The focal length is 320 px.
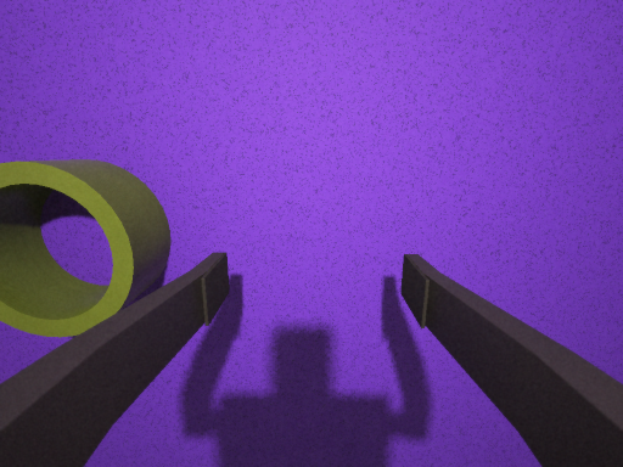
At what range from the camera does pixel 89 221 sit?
215 millimetres

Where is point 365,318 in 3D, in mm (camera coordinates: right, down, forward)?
(40, 62, 234)

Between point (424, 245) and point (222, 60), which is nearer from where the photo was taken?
point (222, 60)

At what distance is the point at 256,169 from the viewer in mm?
208

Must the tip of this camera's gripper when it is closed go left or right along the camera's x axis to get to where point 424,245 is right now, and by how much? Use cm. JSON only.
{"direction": "right", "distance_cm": 7.6}

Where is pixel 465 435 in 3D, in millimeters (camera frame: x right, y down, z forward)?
(125, 165, 261)

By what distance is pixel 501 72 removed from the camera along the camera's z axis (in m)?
0.19

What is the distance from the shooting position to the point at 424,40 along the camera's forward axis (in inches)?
7.47

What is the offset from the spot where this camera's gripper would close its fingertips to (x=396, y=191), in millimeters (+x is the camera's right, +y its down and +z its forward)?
(54, -48, 45)

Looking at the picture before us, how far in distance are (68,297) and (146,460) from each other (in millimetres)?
160

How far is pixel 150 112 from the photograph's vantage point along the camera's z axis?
0.20 meters

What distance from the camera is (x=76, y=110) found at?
198 mm

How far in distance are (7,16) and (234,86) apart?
0.13 meters

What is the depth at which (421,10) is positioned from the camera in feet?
0.61

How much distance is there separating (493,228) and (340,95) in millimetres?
135

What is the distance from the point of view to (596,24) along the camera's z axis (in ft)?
0.62

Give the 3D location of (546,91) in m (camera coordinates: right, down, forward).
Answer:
(0.145, -0.087, 0.197)

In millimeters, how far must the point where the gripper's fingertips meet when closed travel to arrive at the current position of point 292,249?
57

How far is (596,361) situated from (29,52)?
439mm

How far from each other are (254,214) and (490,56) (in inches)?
6.86

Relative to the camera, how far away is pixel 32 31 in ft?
0.61

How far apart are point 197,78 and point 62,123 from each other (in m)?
0.09
